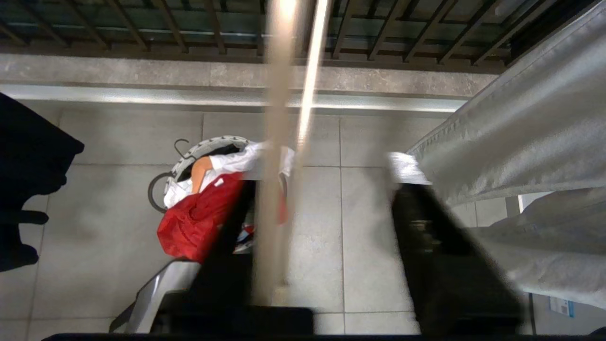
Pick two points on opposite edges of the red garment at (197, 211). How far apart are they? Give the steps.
True size ≈ 26.9 cm
Edge pixels: (173, 256), (217, 177)
Size in the image = √((217 − 173)² + (256 − 177)²) = 90 px
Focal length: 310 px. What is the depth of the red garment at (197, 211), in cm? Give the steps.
Depth = focal length × true size / size in the image = 310 × 26.9 / 90 = 92.7 cm
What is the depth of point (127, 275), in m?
1.186
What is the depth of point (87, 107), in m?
1.263
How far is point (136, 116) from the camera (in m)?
1.277
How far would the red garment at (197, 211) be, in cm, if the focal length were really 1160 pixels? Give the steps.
Depth = focal length × true size / size in the image = 1160 × 26.9 / 90 = 346.7 cm
